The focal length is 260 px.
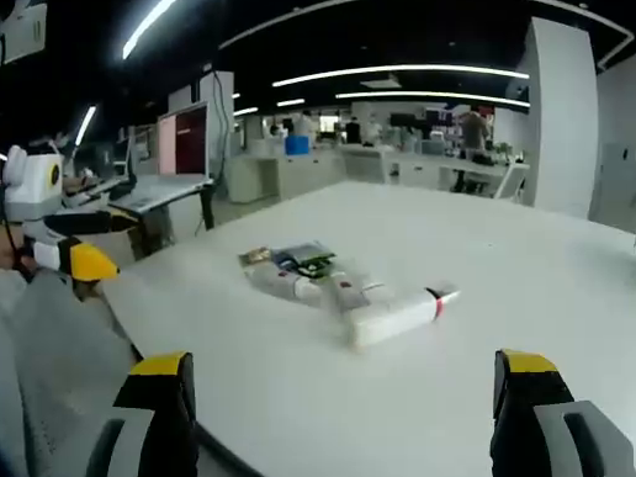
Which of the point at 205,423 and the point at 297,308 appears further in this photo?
the point at 297,308

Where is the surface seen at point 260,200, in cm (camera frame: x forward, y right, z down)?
(389.6, -87.8, -57.9)

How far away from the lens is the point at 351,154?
217.0 cm

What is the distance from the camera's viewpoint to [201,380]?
0.248 meters

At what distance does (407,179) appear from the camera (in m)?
2.370

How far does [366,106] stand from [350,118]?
442 millimetres

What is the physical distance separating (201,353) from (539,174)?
114.52 inches

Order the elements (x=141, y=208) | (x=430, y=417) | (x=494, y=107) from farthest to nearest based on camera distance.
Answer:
(x=494, y=107) → (x=141, y=208) → (x=430, y=417)

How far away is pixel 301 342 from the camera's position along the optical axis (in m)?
0.310

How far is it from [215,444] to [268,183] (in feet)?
12.646

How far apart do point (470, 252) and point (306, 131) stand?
474.8 cm

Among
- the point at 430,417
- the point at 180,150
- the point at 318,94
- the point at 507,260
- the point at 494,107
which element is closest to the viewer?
the point at 430,417

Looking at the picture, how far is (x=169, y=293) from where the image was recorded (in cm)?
41.8

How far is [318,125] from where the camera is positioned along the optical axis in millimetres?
5155

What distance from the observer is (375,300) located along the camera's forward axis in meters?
0.339

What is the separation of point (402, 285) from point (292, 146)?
310.9 centimetres

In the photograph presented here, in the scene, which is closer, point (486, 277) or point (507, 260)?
point (486, 277)

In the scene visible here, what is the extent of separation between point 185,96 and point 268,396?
4956mm

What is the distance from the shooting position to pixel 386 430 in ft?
0.606

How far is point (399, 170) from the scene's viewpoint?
238.7 centimetres

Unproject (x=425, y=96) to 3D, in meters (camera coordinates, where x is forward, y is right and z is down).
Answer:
(4.517, 2.170, -2.972)

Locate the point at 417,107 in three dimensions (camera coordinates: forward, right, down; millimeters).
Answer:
(4666, 2003, -2740)
